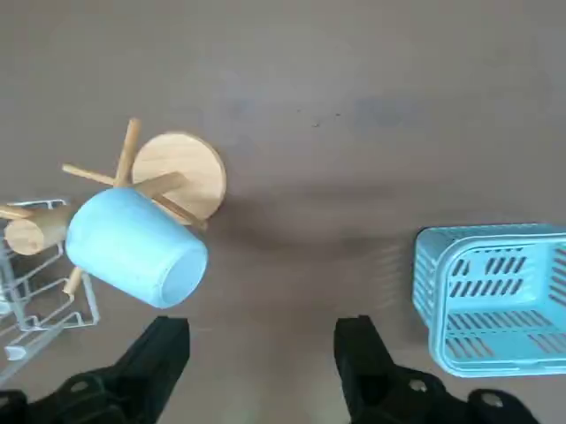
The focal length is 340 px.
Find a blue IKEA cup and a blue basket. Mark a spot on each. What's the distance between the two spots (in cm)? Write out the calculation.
Blue IKEA cup: pixel (135, 247), depth ≈ 24.2 cm
Blue basket: pixel (496, 297), depth ≈ 61.1 cm
Gap across the image ≈ 50.2 cm
Depth gap = 61.1 − 24.2 = 36.9 cm
Straight-line distance = √(gap across the image² + depth gap²) = √(50.2² + 36.9²) = 62.3 cm
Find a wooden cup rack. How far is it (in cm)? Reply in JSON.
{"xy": [179, 176], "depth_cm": 53.0}
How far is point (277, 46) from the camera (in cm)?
51.1
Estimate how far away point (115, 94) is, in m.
0.524
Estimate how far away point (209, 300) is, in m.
0.606
